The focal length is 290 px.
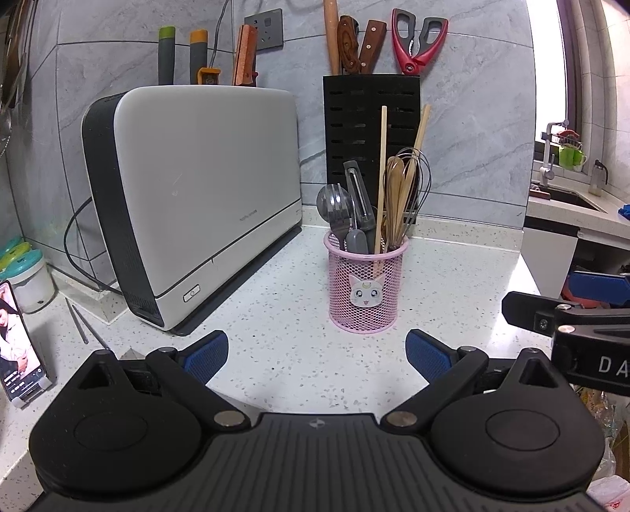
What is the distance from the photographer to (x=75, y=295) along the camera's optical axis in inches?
14.32

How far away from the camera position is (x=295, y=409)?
23.0cm

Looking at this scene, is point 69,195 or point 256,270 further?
point 256,270

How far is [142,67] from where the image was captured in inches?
12.14

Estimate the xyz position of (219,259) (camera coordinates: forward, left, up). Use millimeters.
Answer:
(365, 125, 5)

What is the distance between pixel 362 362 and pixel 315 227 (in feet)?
1.214

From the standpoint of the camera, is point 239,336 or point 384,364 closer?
point 384,364

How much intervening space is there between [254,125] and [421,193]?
0.314 m

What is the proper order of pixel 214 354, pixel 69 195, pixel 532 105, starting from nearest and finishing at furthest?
1. pixel 214 354
2. pixel 69 195
3. pixel 532 105

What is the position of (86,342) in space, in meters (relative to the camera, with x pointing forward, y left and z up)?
(0.292, 0.307, -0.105)

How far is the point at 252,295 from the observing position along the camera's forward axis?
38.8 centimetres

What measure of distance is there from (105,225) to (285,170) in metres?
0.322

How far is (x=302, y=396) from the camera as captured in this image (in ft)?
0.796

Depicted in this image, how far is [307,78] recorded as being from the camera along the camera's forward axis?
0.473m

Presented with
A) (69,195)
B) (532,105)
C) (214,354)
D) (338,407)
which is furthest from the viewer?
(532,105)

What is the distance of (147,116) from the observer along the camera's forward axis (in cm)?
21.4

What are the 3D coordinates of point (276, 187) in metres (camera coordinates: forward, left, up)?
(0.475, 0.068, 0.127)

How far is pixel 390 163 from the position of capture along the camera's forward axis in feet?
0.918

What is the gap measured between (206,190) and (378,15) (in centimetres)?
42.4

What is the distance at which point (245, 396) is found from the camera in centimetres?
24.2

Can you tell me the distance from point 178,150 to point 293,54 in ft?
1.174

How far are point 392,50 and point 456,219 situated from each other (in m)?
0.329

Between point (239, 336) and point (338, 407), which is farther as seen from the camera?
point (239, 336)
